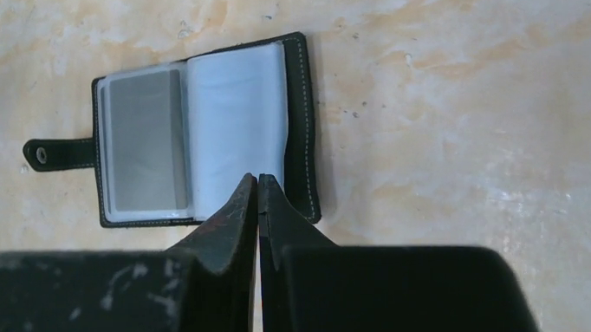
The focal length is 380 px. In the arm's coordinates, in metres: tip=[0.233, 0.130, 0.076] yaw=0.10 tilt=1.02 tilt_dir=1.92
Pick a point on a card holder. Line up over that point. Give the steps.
Card holder: pixel (52, 153)
Spot straight below the gripper: (299, 178)
Offset right in the image ~ -0.153 m
Offset up in the image ~ 0.013 m
Image right, in the arm's axes = (cos(yaw), sin(yaw)) = (cos(0.10), sin(0.10)) = (0.995, 0.100)
Image up, in the arm's axes = (-sin(yaw), cos(yaw)) = (-0.100, 0.995)
Move = offset right * image right + offset up * image up = -0.153 * (0.995, 0.100) + 0.013 * (-0.100, 0.995) = (-0.154, -0.002) m
Target = tip + move = (0.233, 0.130) + (-0.154, -0.002) = (0.079, 0.128) m
Distance to move = sqrt((-0.154)**2 + (-0.002)**2) = 0.154 m
Already lined up (within 0.02 m)? 0.154 >= 0.02, so no
